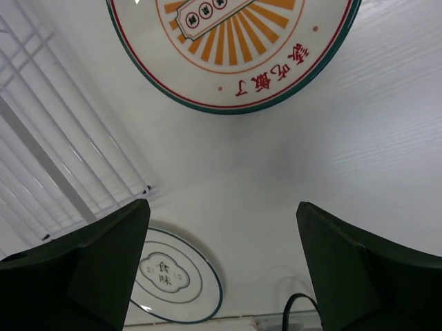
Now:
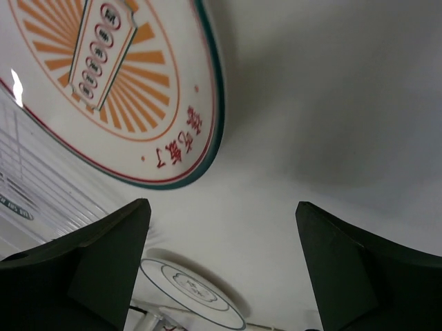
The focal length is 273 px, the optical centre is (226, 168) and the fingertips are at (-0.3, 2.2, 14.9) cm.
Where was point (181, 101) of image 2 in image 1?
[290, 39]
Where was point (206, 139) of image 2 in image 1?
[307, 68]
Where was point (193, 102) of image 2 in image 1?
[304, 40]
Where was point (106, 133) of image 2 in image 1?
[186, 62]
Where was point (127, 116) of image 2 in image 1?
[222, 49]
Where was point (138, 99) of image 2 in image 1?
[246, 35]
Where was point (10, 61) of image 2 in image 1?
out of view
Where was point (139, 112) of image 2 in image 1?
[240, 46]
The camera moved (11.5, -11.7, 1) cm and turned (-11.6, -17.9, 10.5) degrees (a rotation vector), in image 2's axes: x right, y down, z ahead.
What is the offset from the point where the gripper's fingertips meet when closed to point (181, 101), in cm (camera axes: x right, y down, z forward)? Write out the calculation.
Same point in image 1: (290, 39)
Lens distortion: small
With the camera's turn undone = (290, 39) rotated by (11.6, 17.9, -10.5) degrees = (369, -83)
Parallax in x = 369 - 181 = 188 px
Pixels from centre = 369 - 226 = 143 px
Depth = (focal length * move right - pixels from centre * move ahead) / parallax = (273 * 11.5 - 143 * 1) / 188 = (3139.5 - 143) / 188 = 2996.5 / 188 = 15.9 cm
Right of the camera = (x - centre x) * depth / focal length = (181 - 226) * 15.9 / 273 = -2.6 cm
Down from the camera = (y - centre y) * depth / focal length = (101 - 168) * 15.9 / 273 = -3.9 cm
Offset = (right, down, depth) - fingertips = (-2.6, -3.9, 15.9) - (-0.3, 2.2, 14.9) = (-2.3, -6.1, 1.0) cm
Between the fingers? no
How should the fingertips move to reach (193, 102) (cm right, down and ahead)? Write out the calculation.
Same point in image 1: (304, 40)
Lens distortion: small
With the camera's turn undone = (304, 40) rotated by (11.6, 17.9, -10.5) degrees = (389, -90)
Parallax in x = 389 - 193 = 196 px
Pixels from centre = 389 - 226 = 163 px
Depth = (focal length * move right - pixels from centre * move ahead) / parallax = (273 * 11.5 - 163 * 1) / 196 = (3139.5 - 163) / 196 = 2976.5 / 196 = 15.2 cm
Right of the camera = (x - centre x) * depth / focal length = (193 - 226) * 15.2 / 273 = -1.8 cm
Down from the camera = (y - centre y) * depth / focal length = (102 - 168) * 15.2 / 273 = -3.7 cm
Offset = (right, down, depth) - fingertips = (-1.8, -3.7, 15.2) - (-0.3, 2.2, 14.9) = (-1.5, -5.9, 0.3) cm
Between the fingers? no
